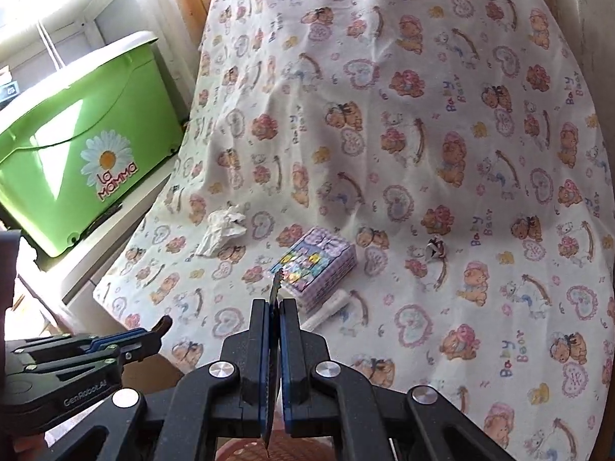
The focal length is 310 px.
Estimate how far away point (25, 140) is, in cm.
36.7
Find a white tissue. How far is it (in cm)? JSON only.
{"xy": [223, 223], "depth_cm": 37.3}
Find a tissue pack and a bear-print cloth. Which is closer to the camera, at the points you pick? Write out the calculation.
Tissue pack: at (319, 260), depth: about 27.1 cm
Bear-print cloth: at (390, 90), depth: about 24.5 cm
Depths: 24.5 < 27.1
Answer: bear-print cloth
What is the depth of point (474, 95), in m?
0.233
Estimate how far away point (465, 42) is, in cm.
22.7
